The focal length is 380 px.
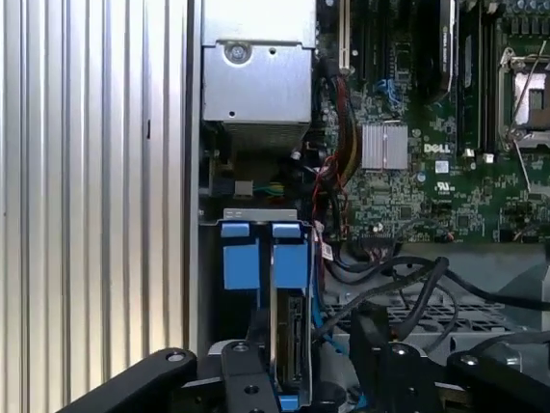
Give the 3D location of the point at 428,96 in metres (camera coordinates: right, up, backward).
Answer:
(0.134, 0.095, -0.330)

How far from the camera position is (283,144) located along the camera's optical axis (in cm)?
29.4

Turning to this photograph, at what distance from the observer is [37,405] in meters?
0.36

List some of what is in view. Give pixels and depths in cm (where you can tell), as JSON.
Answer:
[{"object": "thin blue wire", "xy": [316, 311]}, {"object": "disk", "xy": [291, 323], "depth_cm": 23.3}]

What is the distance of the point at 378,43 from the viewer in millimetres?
367

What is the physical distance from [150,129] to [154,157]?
0.03 metres

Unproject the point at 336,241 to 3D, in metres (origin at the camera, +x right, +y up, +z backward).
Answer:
(0.060, -0.034, -0.371)

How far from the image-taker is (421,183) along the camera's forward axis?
0.37 m

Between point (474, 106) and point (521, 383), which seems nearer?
point (521, 383)

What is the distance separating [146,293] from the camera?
1.227 feet

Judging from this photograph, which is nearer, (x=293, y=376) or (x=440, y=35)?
(x=293, y=376)

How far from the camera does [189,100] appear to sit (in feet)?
0.71

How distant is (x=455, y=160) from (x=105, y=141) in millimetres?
344

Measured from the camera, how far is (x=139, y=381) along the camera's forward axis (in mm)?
85

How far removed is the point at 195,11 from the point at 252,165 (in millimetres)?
164

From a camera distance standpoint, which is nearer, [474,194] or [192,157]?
[192,157]

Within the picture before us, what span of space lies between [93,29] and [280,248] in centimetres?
30.7

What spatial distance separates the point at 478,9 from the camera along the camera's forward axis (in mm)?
355
